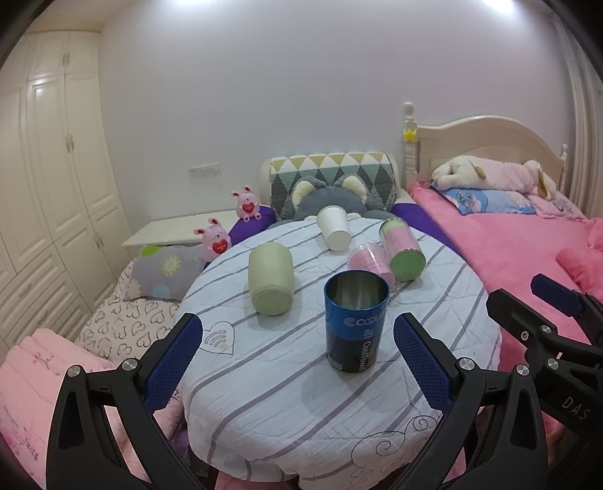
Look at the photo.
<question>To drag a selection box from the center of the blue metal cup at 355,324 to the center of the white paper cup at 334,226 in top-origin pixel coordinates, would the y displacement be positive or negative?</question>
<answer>negative</answer>
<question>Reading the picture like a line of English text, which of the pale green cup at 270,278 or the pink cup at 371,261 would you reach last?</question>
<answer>the pink cup</answer>
